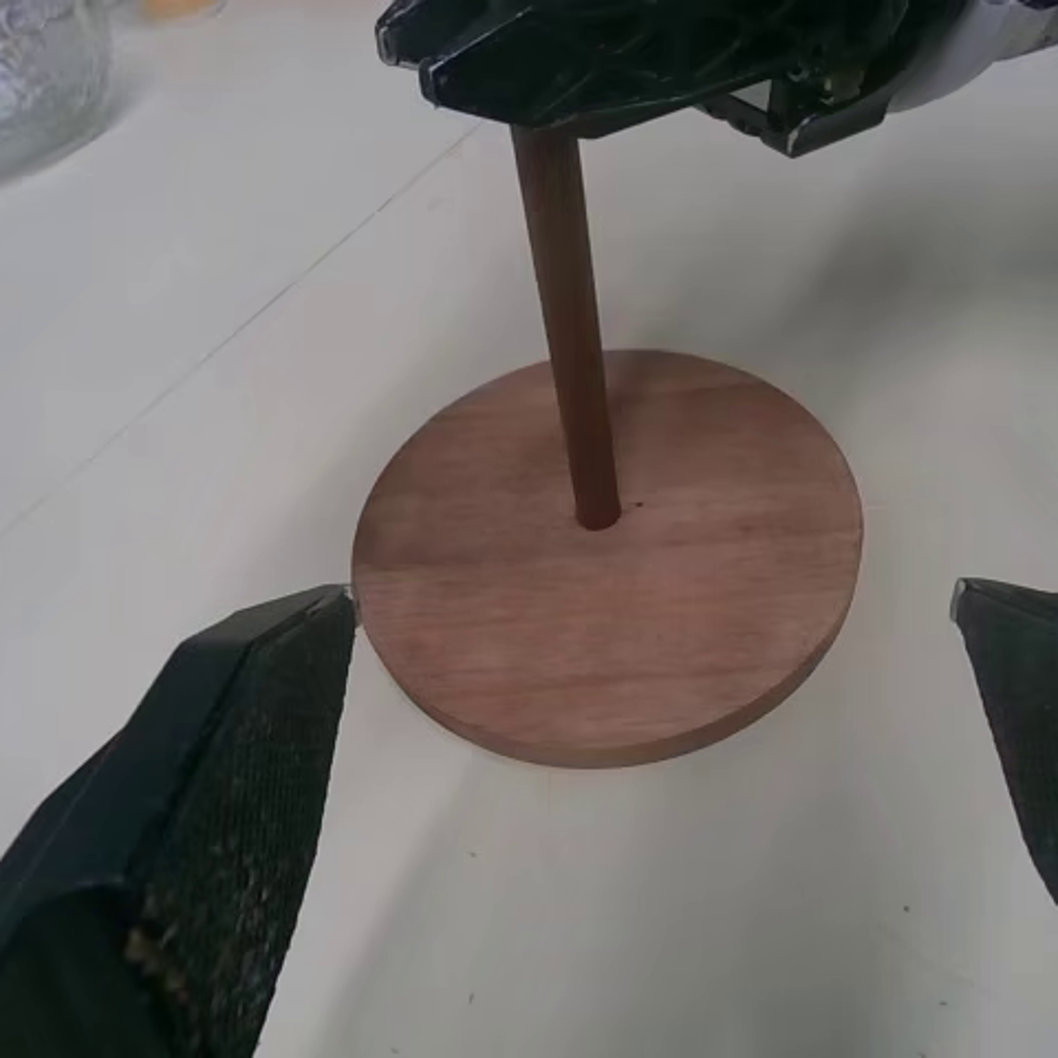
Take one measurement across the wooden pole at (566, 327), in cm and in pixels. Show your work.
True size ≈ 1.1 cm
Endpoints: (546, 330), (598, 323)
Size in pixels = sqrt((598 - 546)^2 + (330 - 323)^2) = 52 px
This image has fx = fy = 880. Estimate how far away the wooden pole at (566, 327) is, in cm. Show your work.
Distance = focal length * true size / size in pixels = 880 * 1.1 / 52 = 18.6 cm
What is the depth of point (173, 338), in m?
0.343
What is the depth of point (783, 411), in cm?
25.4
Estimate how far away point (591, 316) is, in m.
0.187
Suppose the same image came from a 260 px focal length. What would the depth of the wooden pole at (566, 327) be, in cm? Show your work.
Distance = focal length * true size / size in pixels = 260 * 1.1 / 52 = 5.5 cm
